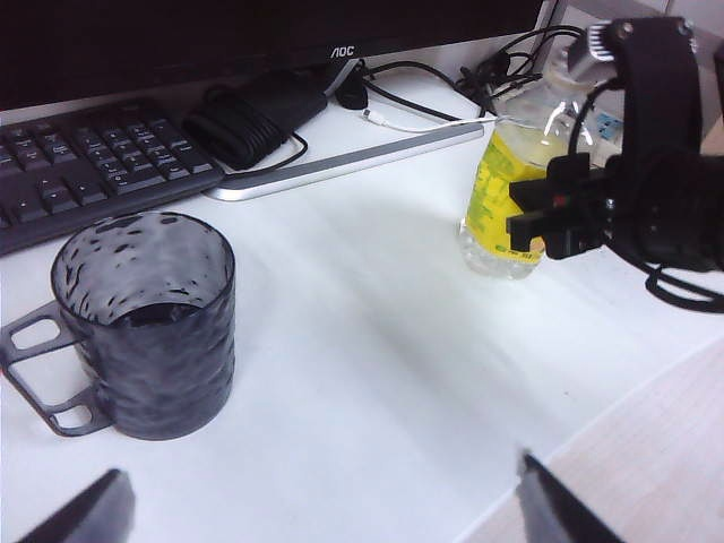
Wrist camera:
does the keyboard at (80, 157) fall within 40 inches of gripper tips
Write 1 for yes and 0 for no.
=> 1
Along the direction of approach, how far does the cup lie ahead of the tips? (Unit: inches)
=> About 4.2 inches along the axis.
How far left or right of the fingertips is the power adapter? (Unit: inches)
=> For the power adapter: 4.0 inches to the left.
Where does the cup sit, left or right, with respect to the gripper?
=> Pretty sure it's left.
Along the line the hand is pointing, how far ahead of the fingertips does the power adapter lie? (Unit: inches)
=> The power adapter is 16.2 inches ahead.
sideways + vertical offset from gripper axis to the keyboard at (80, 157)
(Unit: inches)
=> The gripper should go 8.4 inches to the left and 1.3 inches down.
